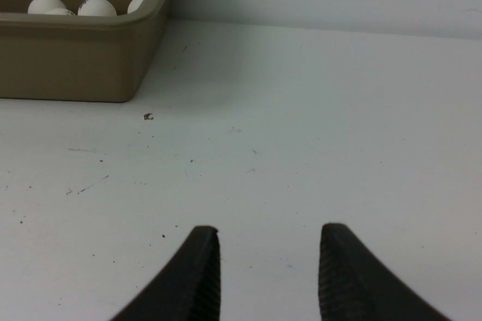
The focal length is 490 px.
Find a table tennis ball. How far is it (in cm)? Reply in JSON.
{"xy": [97, 7], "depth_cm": 51.5}
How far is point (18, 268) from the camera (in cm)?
29.4
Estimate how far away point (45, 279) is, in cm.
28.8
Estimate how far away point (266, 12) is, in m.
0.579
